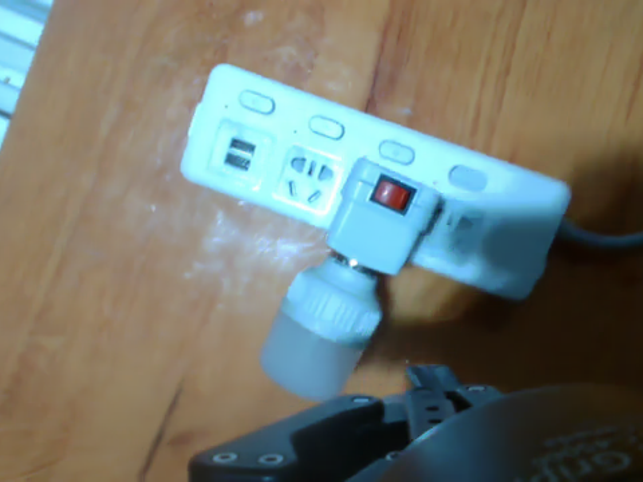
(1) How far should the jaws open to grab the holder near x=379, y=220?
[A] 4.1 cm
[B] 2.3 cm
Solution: A
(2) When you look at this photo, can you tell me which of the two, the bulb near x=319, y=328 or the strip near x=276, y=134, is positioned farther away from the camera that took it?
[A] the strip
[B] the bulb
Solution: A
